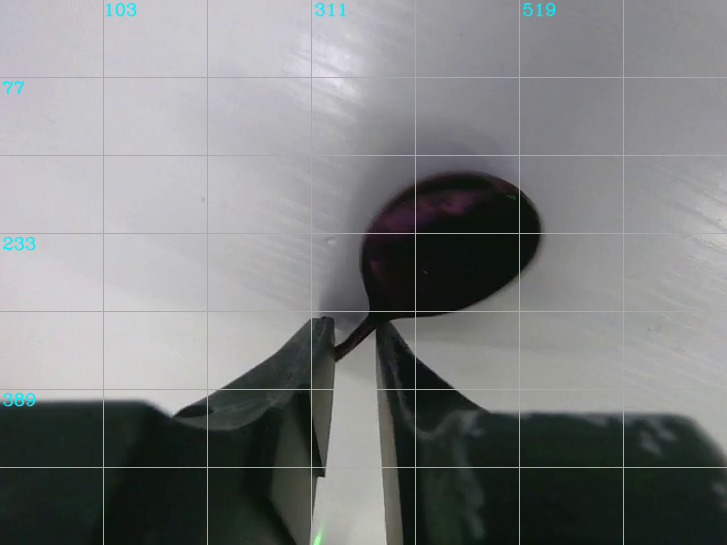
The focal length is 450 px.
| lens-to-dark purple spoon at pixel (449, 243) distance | 12 centimeters |
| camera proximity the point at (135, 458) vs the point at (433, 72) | The point at (135, 458) |
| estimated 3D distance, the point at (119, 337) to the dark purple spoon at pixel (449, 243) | 15 centimeters |
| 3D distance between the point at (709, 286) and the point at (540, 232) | 5 centimeters |
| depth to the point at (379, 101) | 10 centimeters |
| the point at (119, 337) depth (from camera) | 19 centimeters |
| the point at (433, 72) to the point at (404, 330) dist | 8 centimeters |
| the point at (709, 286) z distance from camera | 11 centimeters |
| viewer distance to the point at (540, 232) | 11 centimeters |
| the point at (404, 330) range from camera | 15 centimeters |
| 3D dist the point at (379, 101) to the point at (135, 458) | 9 centimeters |
